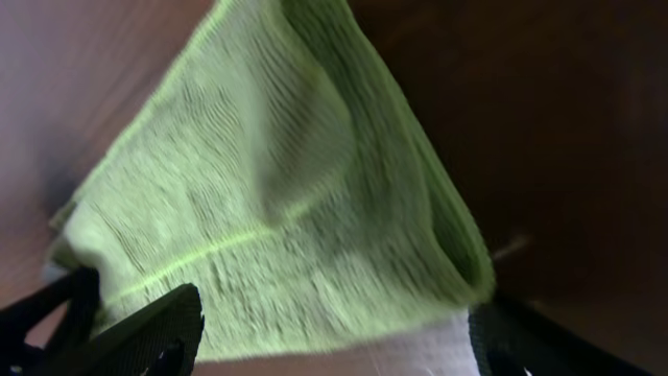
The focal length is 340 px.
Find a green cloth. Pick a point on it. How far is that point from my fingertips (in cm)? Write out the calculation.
Where the fingertips would meet: pixel (330, 310), depth: about 9.5 cm
Green cloth: pixel (267, 193), depth: about 11.9 cm
Forward = object depth - fingertip depth = 11.9 - 9.5 = 2.4 cm
Right of the fingertips: about -2.2 cm
Down from the fingertips: about -3.2 cm
Total distance = sqrt(forward^2 + right^2 + down^2) = sqrt(2.4^2 + (-2.2)^2 + (-3.2)^2) = 4.6 cm
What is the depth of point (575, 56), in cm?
7.3
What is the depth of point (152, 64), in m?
0.161
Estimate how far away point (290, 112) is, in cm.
10.7
